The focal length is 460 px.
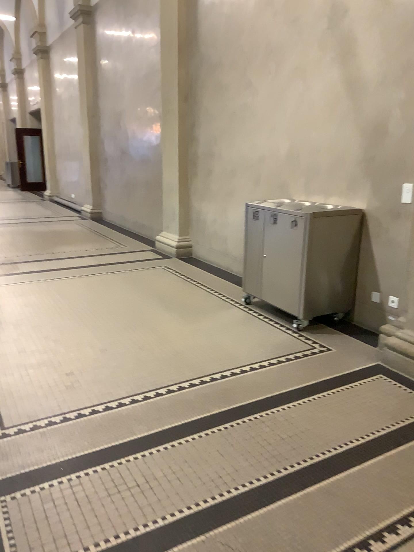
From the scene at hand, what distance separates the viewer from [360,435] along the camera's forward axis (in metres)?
2.44

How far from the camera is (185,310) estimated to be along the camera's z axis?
170 inches

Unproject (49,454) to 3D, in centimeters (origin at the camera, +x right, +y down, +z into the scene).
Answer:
(-77, 91, 225)

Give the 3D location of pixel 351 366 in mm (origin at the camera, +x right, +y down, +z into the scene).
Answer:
(1033, 687, 3258)

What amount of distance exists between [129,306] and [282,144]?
223 cm

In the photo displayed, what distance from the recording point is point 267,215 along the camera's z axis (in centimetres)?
417

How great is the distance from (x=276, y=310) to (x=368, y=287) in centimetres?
89

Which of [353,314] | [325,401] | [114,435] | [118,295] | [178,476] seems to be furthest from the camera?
[118,295]

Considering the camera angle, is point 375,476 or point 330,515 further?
point 375,476

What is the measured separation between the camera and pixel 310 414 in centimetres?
265

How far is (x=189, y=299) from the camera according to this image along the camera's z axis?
462 cm

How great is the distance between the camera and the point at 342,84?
3.90 metres

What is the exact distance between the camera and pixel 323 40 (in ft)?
13.3

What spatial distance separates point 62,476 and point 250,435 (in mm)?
956

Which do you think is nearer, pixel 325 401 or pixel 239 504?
pixel 239 504

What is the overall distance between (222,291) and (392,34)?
110 inches

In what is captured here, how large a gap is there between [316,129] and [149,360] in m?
2.59

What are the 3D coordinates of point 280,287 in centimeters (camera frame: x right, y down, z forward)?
(68, 15, 418)

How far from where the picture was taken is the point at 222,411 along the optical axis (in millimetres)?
2662

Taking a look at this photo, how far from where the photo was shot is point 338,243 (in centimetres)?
403

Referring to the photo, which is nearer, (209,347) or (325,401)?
(325,401)

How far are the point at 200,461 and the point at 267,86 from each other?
152 inches

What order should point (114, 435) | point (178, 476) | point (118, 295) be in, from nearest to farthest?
point (178, 476) → point (114, 435) → point (118, 295)
